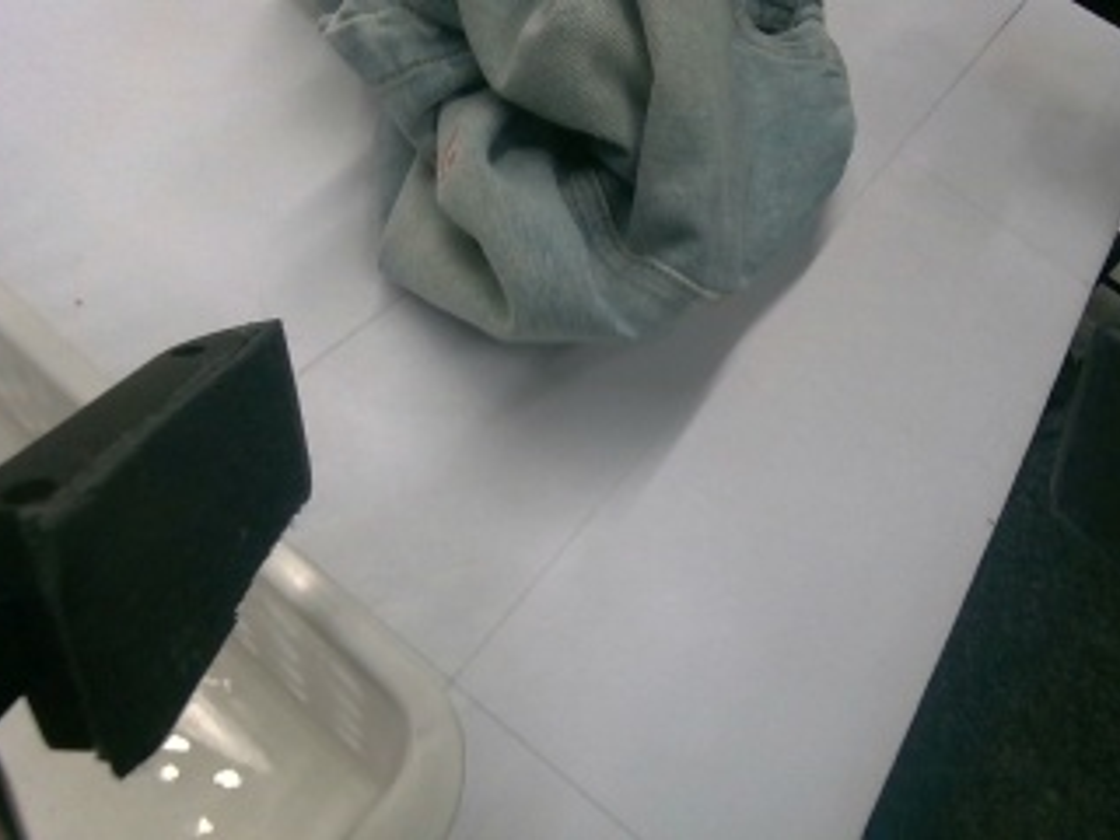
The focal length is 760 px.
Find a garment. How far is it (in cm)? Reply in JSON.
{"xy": [610, 159], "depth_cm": 20.4}
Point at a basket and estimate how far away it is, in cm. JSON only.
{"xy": [397, 726], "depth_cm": 11.4}
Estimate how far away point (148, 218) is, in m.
0.235
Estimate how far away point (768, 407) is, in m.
0.258
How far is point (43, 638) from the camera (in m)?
0.055
